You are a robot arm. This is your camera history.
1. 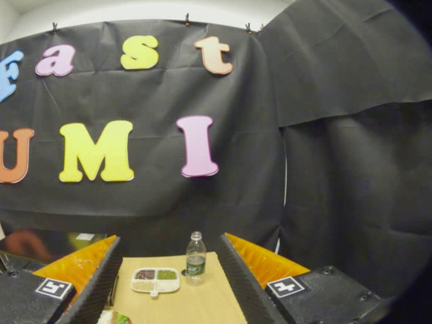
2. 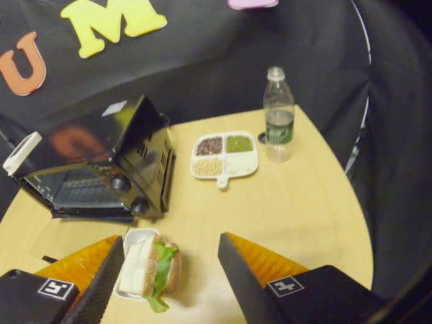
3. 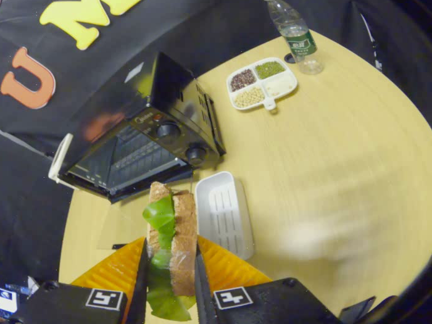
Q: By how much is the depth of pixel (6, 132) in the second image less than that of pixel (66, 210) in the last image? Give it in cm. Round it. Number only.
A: 43
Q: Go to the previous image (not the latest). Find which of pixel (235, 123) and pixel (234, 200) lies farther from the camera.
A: pixel (235, 123)
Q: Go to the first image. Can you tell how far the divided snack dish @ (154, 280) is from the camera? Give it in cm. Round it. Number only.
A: 55
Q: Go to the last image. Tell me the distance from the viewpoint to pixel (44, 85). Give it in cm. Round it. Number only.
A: 54
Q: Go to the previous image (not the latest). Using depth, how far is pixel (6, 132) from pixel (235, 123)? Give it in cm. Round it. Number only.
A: 110
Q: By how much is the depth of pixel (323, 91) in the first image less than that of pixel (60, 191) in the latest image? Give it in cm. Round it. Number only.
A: 19
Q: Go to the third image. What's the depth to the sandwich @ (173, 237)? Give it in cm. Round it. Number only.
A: 12
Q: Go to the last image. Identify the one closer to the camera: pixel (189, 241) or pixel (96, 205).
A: pixel (189, 241)
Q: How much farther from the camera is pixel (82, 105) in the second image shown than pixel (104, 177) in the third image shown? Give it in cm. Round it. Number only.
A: 16
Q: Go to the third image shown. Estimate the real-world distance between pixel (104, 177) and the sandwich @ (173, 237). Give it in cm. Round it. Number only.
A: 45
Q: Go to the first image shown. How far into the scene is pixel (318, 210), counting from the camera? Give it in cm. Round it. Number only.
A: 80
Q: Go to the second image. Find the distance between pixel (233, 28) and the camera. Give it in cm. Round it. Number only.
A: 51
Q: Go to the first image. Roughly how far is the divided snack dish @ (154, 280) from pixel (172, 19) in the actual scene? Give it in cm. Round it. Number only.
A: 148
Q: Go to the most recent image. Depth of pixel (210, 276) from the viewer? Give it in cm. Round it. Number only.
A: 9
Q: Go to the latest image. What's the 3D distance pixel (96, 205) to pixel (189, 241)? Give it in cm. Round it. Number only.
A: 65
